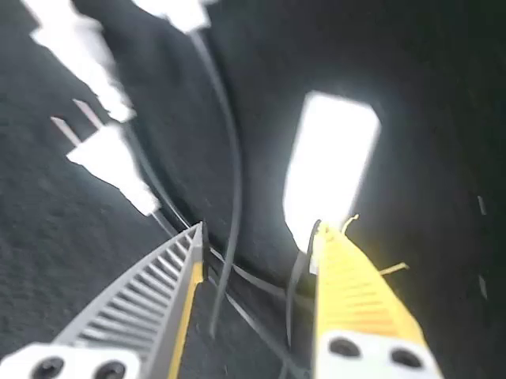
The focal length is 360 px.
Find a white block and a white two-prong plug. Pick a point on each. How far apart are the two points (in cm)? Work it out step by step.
White block: pixel (327, 161), depth ~ 14.8 cm
White two-prong plug: pixel (107, 158), depth ~ 14.7 cm
Offset across the image ~ 9.0 cm
Depth offset = 14.8 - 14.7 = 0.1 cm
Straight-line distance = sqrt(offset across the image**2 + depth offset**2) = sqrt(9.0**2 + 0.1**2) = 9.0 cm
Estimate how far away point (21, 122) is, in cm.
16.0
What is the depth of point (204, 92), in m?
0.148
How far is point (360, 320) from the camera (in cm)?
8.6
